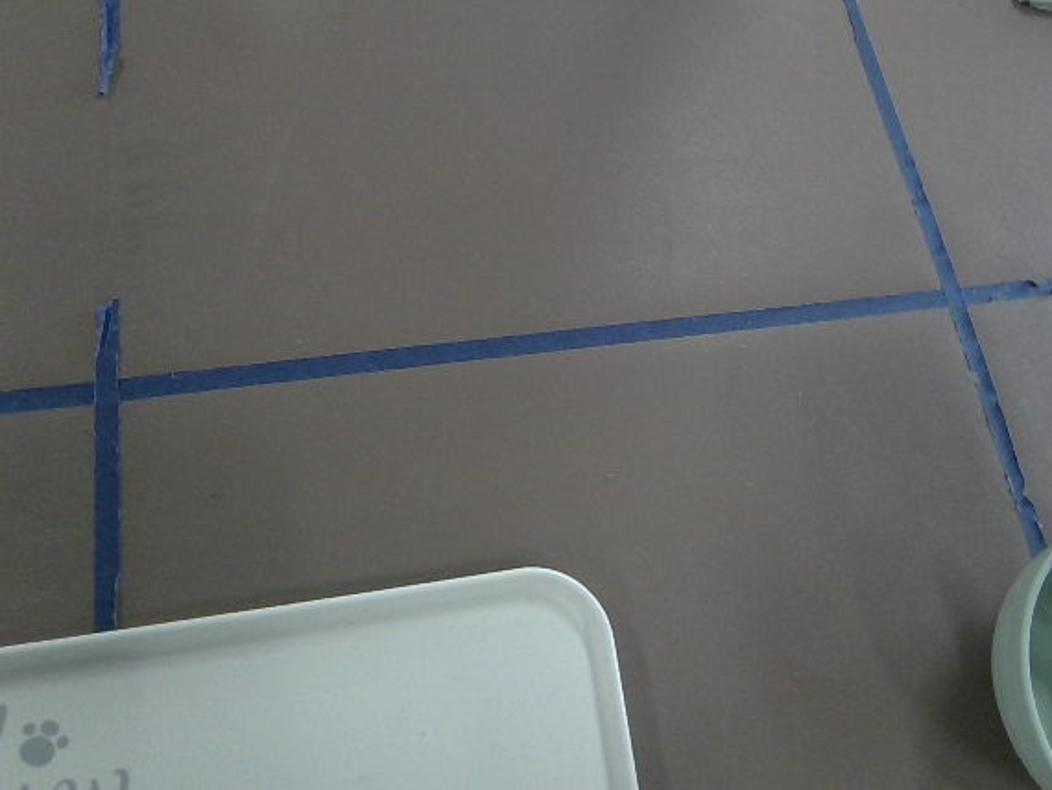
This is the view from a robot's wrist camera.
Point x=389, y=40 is 0.0 cm above the work surface.
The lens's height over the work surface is 36.9 cm.
